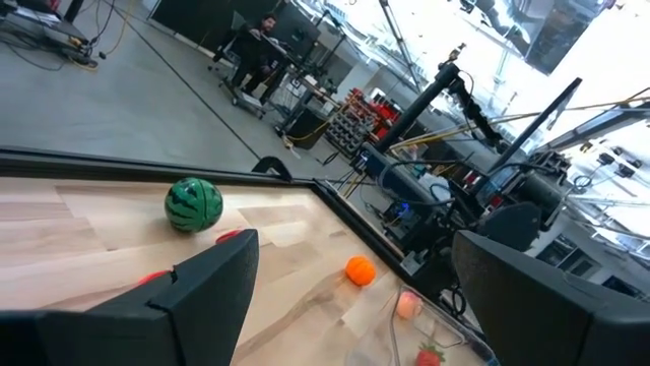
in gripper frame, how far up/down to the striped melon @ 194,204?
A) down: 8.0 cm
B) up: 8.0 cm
A)
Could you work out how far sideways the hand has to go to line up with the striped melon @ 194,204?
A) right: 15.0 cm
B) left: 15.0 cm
B)
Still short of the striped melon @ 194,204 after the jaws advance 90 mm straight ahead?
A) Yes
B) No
A)
